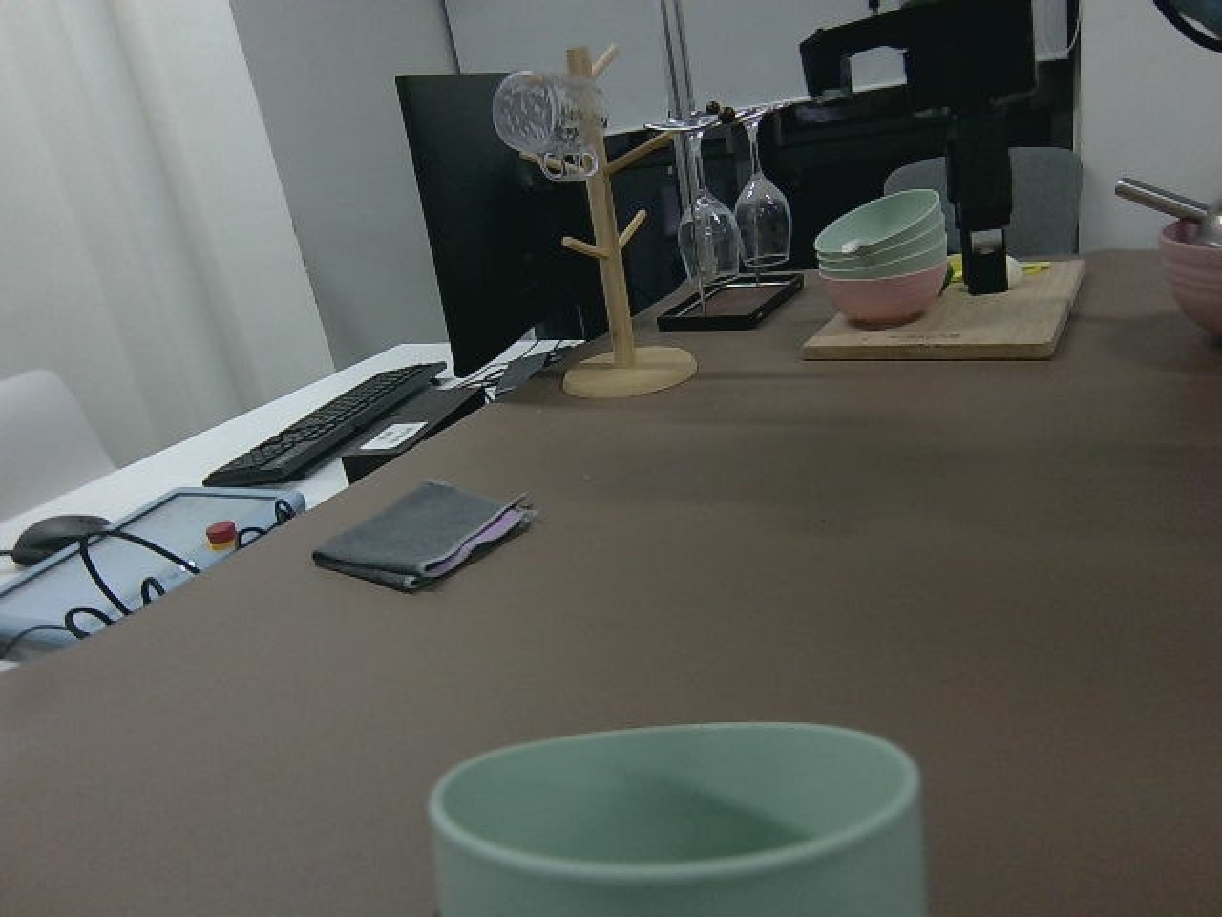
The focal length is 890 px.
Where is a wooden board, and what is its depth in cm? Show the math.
Pixel: (1016, 323)
Opposite edges: (821, 359), (1069, 306)
Size in pixels = √((1069 - 821)² + (359 - 306)²) = 254 px
True size ≈ 25.4 cm
Distance = focal length × true size / size in pixels = 890 × 25.4 / 254 = 89.0 cm
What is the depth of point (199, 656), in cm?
57.0
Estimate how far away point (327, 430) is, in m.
1.210
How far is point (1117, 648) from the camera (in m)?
0.430
